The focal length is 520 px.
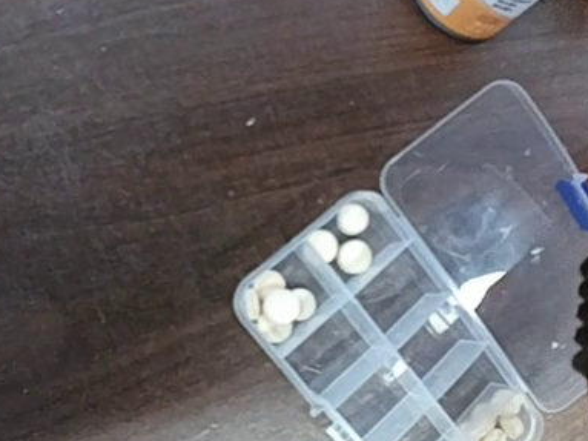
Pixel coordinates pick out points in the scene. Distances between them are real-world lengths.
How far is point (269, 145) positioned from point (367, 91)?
0.049m

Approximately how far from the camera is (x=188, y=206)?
18.1 cm

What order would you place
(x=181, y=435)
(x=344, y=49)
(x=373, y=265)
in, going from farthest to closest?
(x=344, y=49) → (x=373, y=265) → (x=181, y=435)

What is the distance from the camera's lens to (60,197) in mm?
170

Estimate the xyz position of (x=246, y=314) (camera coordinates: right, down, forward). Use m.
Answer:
(-0.016, 0.032, 0.174)

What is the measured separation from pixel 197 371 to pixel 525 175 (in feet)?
0.545

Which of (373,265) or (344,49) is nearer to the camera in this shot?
(373,265)

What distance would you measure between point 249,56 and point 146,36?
4.1 cm

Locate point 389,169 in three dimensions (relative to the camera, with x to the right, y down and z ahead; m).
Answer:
(0.038, -0.020, 0.203)

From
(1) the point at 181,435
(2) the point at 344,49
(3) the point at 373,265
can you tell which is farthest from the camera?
(2) the point at 344,49

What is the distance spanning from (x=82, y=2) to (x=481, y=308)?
0.675 ft

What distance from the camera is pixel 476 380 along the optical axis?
0.196 meters

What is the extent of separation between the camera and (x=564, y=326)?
216 mm

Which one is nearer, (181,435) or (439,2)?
(181,435)

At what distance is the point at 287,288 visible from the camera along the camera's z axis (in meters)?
0.181

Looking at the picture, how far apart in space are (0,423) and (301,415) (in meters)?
0.108

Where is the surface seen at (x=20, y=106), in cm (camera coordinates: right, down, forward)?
(-10.1, -4.2, 17.0)

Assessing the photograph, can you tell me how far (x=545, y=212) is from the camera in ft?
0.732

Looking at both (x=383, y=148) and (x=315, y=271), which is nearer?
(x=315, y=271)

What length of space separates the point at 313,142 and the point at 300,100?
0.69 inches

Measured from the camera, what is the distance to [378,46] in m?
0.213

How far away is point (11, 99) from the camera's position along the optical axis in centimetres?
17.0

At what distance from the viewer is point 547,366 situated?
21.0 cm
